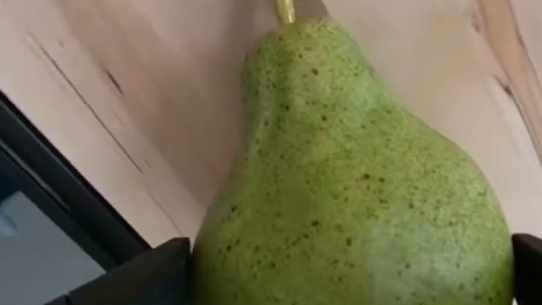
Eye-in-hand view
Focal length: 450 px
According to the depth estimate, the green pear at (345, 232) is 8.2 centimeters from the camera.
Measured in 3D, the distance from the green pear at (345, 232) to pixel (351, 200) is 0.6 centimeters.
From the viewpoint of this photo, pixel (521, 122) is 12.4 centimeters away.
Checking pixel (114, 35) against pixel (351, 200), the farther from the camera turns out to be pixel (114, 35).
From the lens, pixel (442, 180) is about 8.6 centimeters away.
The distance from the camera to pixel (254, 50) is 10.7 centimeters.
